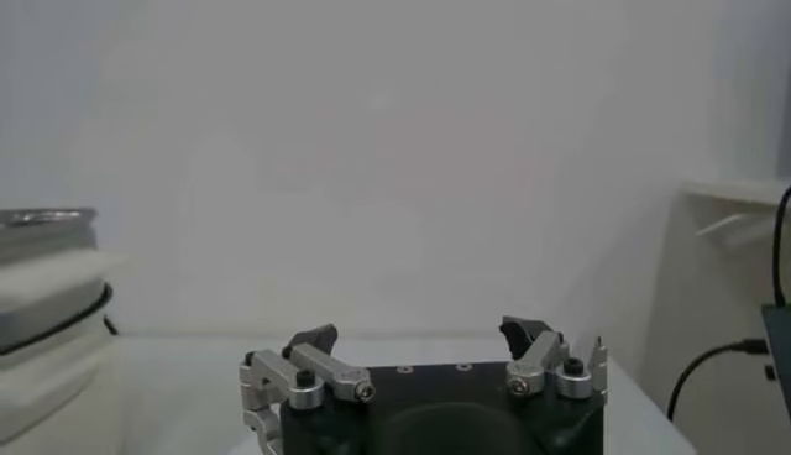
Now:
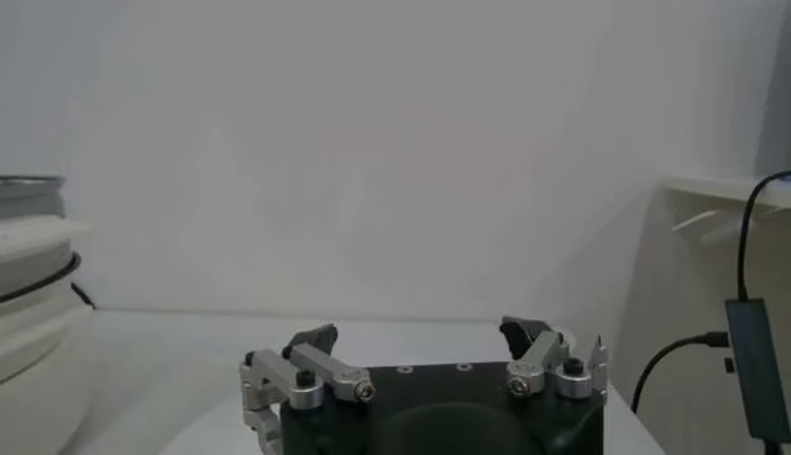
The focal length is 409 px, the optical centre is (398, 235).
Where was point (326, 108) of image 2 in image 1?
[342, 129]
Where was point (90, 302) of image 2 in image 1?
[117, 332]
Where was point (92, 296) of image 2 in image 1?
[119, 326]
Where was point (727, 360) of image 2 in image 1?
[767, 367]
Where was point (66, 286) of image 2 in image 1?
[98, 320]
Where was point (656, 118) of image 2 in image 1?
[673, 123]
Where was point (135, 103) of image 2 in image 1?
[154, 133]
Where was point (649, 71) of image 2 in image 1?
[663, 77]
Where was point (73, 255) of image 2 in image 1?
[105, 287]
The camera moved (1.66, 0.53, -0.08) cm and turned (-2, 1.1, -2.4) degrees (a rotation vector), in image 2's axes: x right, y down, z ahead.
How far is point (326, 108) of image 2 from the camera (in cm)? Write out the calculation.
In image 1: (342, 129)
Lens distortion: small
With the camera's turn undone = (342, 129) rotated by (2, -1.1, 2.4) degrees = (338, 111)
Parallax in x = 338 - 326 = 12 px
Pixels from centre = 338 - 398 = -60 px
Depth = (focal length * move right - pixels from centre * move ahead) / parallax = (409 * 1.66 - (-60) * (-0.08)) / 12 = (678.94 - 4.8) / 12 = 674.14 / 12 = 56.2 cm
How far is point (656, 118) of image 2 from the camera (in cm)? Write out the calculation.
In image 1: (673, 123)
Lens distortion: small
With the camera's turn undone = (673, 123) rotated by (2, -1.1, 2.4) degrees = (669, 121)
Parallax in x = 669 - 656 = 13 px
Pixels from centre = 669 - 398 = 271 px
Depth = (focal length * move right - pixels from centre * move ahead) / parallax = (409 * 1.66 - 271 * (-0.08)) / 13 = (678.94 - (-21.68)) / 13 = 700.62 / 13 = 53.9 cm
